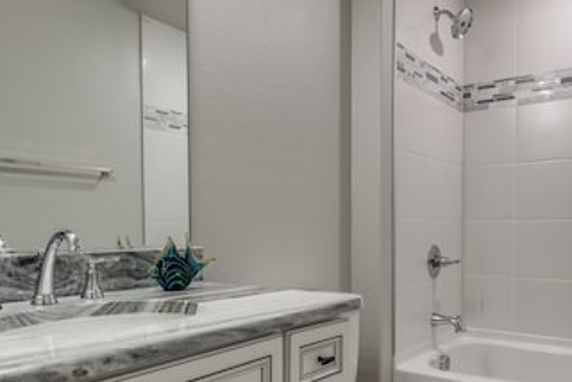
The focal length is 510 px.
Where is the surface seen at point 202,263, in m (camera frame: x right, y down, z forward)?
(-0.20, 0.19, 1.30)

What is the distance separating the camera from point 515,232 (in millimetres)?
2312

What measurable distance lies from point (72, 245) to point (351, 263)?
1.09 metres

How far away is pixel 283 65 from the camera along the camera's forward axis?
1.69m

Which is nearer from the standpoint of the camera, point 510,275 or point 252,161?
point 252,161

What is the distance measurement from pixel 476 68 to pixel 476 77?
5 centimetres

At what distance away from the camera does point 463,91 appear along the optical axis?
252 centimetres

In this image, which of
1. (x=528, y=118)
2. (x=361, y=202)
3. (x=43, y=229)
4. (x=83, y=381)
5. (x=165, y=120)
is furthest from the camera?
(x=528, y=118)

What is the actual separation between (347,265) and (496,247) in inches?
35.2

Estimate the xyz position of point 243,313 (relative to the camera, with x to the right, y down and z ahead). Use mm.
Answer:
(-72, 222, 911)

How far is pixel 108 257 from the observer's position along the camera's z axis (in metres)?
1.25

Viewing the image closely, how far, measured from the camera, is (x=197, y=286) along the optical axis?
134cm

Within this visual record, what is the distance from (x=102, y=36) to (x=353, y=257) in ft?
3.70

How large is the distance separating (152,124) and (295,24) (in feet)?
2.20

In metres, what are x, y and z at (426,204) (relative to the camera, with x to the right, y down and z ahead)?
(0.61, 0.06, 2.14)

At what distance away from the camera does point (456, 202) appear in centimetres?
242

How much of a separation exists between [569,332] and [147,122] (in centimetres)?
197

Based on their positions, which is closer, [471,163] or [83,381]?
[83,381]

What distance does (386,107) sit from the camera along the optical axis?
6.21 ft

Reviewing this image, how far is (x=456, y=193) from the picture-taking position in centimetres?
242

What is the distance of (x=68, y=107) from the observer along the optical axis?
47.4 inches

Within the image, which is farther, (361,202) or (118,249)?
(361,202)

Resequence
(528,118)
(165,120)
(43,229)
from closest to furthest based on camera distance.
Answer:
(43,229), (165,120), (528,118)
